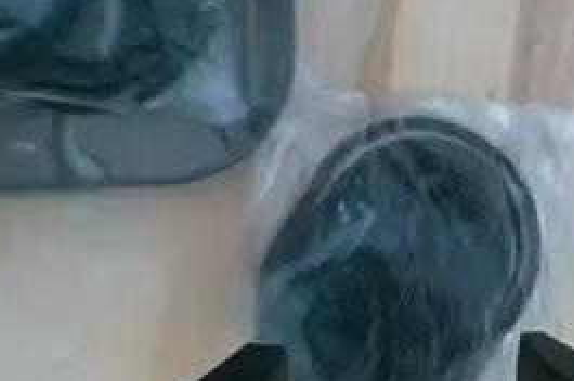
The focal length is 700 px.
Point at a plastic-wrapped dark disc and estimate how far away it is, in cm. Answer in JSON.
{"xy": [403, 256], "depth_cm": 21.2}
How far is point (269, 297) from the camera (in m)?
0.21
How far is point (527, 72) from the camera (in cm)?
23.0
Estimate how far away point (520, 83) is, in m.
0.23
